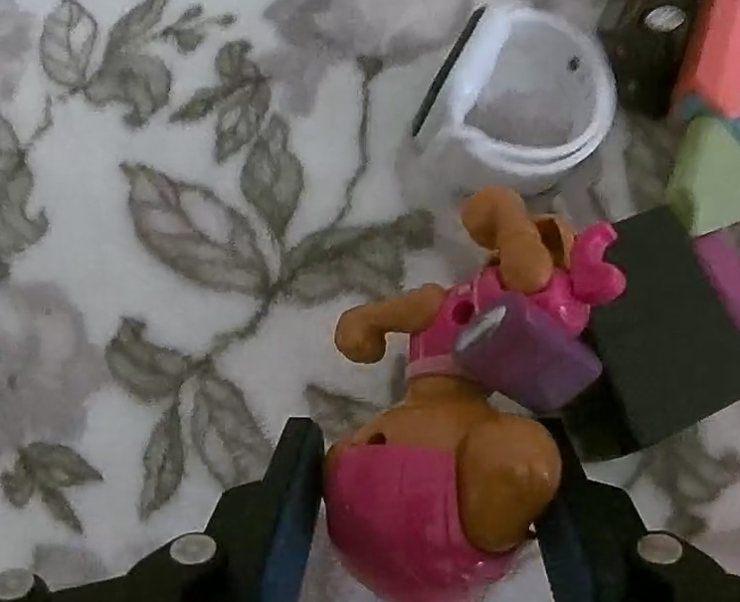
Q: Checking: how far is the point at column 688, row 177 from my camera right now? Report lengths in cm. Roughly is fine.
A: 14 centimeters
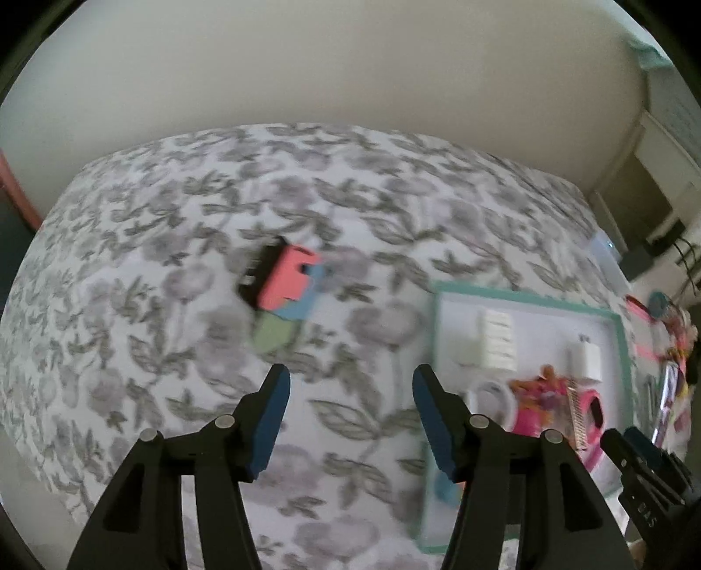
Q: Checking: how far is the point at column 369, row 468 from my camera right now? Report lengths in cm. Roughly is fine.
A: 19 centimeters
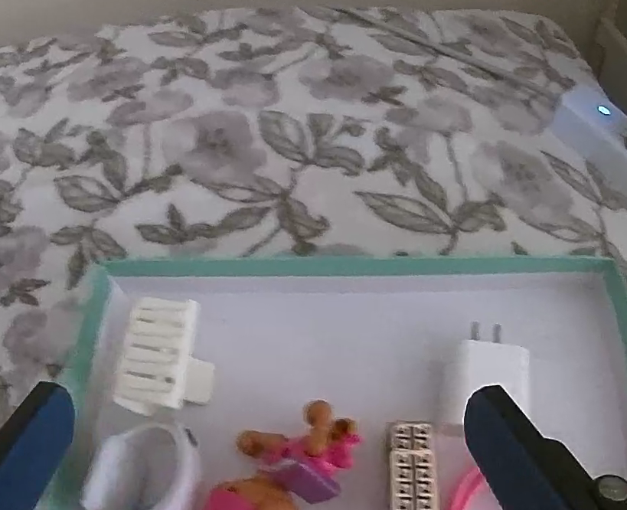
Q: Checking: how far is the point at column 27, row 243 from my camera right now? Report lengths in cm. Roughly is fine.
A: 28 centimeters
